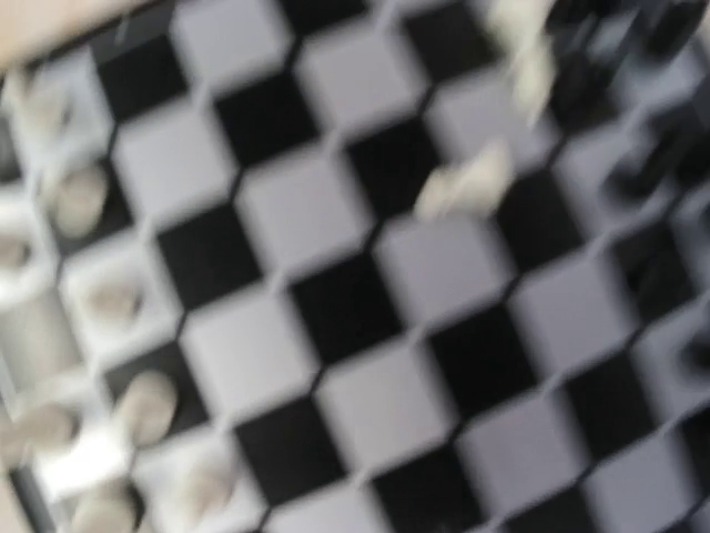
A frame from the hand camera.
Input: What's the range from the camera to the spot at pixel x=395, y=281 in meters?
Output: about 0.171 m
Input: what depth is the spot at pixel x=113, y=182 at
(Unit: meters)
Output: about 0.173 m
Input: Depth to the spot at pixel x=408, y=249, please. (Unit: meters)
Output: about 0.172 m
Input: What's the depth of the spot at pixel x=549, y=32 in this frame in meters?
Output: about 0.172 m
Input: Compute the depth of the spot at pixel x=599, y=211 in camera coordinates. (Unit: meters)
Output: about 0.173 m
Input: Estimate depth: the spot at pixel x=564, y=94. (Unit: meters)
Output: about 0.171 m
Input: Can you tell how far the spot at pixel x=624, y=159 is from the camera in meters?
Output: about 0.174 m
